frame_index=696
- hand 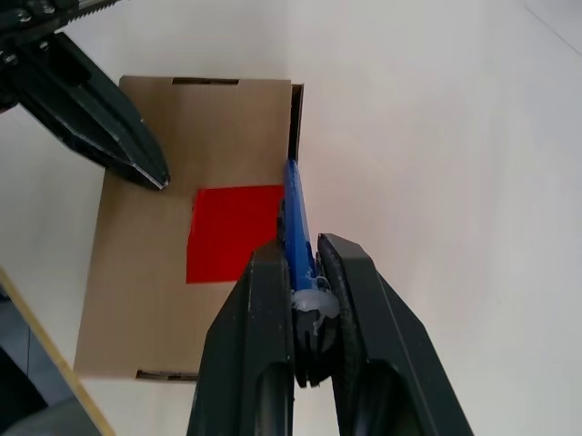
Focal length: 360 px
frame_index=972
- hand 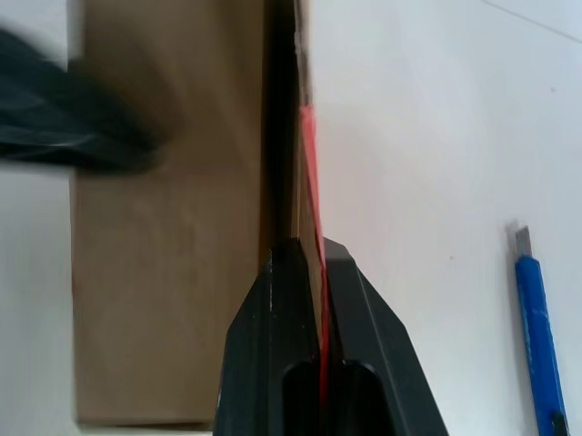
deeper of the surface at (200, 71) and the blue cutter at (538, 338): the blue cutter at (538, 338)
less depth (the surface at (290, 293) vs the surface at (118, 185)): the surface at (290, 293)
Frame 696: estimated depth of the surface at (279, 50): 27 cm
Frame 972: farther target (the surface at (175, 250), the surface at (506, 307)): the surface at (506, 307)
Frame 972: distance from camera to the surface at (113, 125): 10 cm
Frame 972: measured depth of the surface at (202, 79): 11 cm
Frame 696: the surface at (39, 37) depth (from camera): 13 cm
